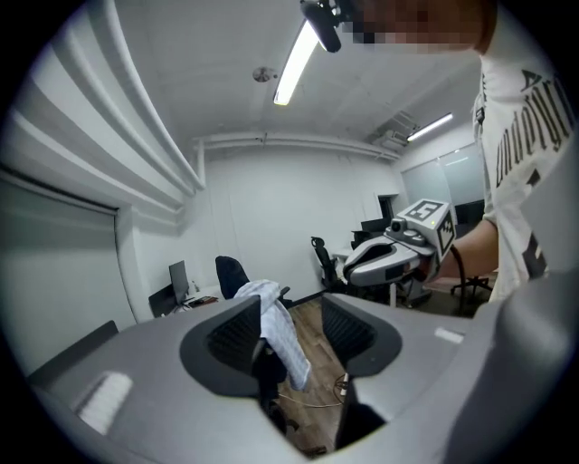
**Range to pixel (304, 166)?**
around 7.9 feet

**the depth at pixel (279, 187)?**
around 7.4 feet

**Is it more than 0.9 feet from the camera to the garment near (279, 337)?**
nope

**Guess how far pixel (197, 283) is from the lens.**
around 5.7 feet

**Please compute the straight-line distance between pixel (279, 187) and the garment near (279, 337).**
around 7.4 feet

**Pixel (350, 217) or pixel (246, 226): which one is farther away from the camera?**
pixel (350, 217)

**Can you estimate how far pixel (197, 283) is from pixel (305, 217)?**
around 6.7 feet

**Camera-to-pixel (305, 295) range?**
around 7.3 feet

